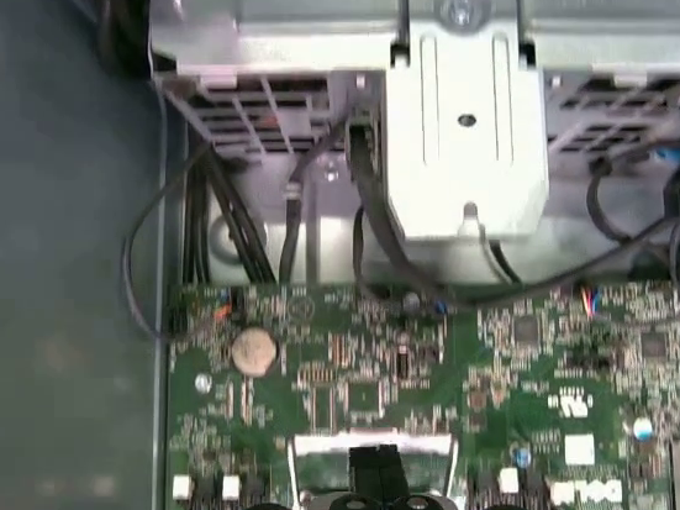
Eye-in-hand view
what depth is the silver drive bracket at (464, 150) at
A rough figure will do. Answer in a sentence.
Its depth is about 6 inches.
Depth of the point at (574, 167) from the viewer? A rough figure will do. Tell me briefly.
Somewhere near 10 inches.
Please estimate how far the point at (338, 105) lies from the silver drive bracket at (464, 150). A rough figure will do. Tell me briefly.
Around 2 inches, point to point.
If I'm looking through this camera, how far away is the point at (74, 353)? A rough figure will do. Tell me briefly.
Close to 6 inches.
In this photo, does the point at (470, 127) lie less than 3 inches from the point the shot was taken from?
no
